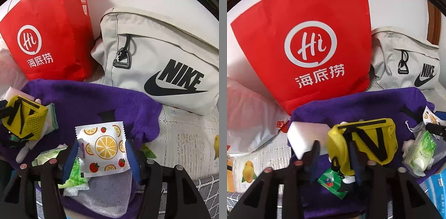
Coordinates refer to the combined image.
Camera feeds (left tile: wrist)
estimated depth of the fruit-print packet seen at (103, 148)	11.5 cm
estimated depth of pixel (143, 131)	13.8 cm
estimated depth of pixel (105, 62)	21.5 cm
